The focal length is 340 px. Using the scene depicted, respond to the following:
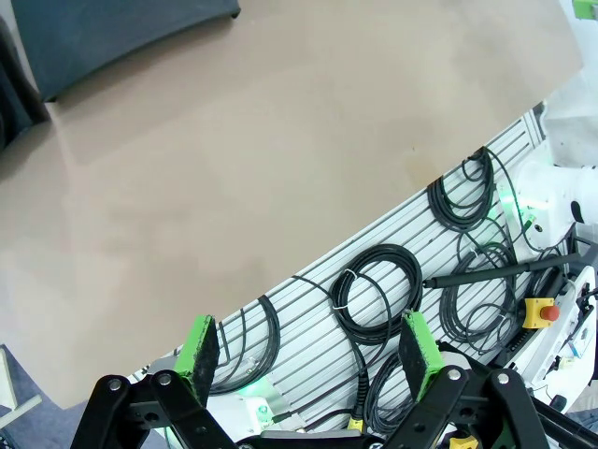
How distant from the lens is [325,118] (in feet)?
1.232

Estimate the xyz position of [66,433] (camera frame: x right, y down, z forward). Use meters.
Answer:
(-1.147, 1.025, 1.155)

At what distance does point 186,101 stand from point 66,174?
0.157 metres

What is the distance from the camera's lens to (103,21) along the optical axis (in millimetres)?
237

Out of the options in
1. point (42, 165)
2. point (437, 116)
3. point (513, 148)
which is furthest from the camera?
point (513, 148)

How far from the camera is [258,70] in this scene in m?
0.348

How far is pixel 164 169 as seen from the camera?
1.110 ft

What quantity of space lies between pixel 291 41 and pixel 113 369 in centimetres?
44.9

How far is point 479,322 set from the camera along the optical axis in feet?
2.202

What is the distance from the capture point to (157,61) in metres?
0.317

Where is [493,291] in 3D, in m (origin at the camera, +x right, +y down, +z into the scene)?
(0.448, 0.147, 0.673)

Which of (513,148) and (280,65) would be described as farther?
(513,148)

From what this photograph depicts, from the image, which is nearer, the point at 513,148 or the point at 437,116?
the point at 437,116

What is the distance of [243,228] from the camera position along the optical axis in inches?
14.54

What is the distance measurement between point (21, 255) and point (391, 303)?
59.3 centimetres

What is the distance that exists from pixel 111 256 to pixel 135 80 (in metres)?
0.195

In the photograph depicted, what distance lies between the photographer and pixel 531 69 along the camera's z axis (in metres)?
0.454
